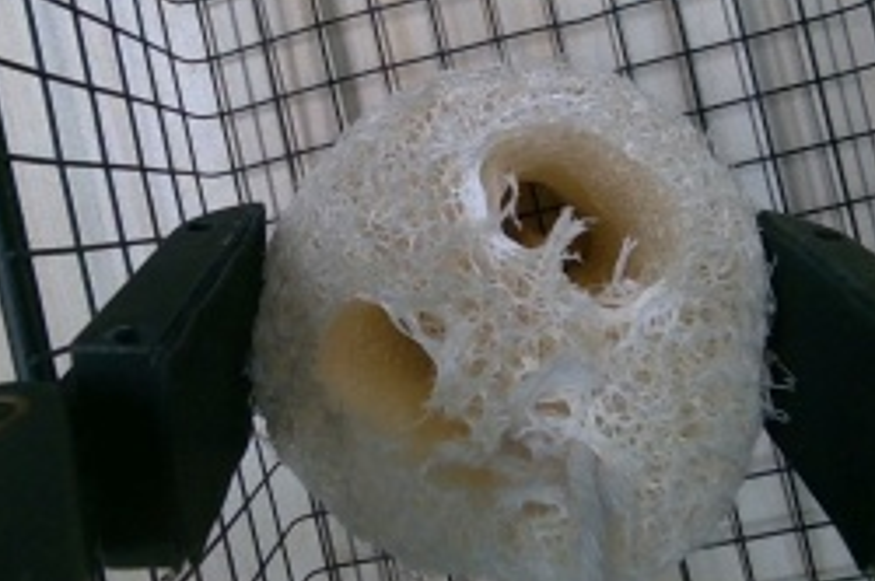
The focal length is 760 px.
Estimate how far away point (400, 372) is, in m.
0.081
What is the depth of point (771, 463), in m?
0.163
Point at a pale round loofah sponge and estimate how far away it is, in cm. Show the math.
Pixel: (512, 320)
Opposite edges: (475, 571), (559, 70)
Apparent size = √((559 − 475)² + (571 − 70)²) = 508 px
Real size ≈ 5.4 cm
Distance = focal length × real size ÷ apparent size = 760 × 5.4 ÷ 508 = 8.1 cm
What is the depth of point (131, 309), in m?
0.072
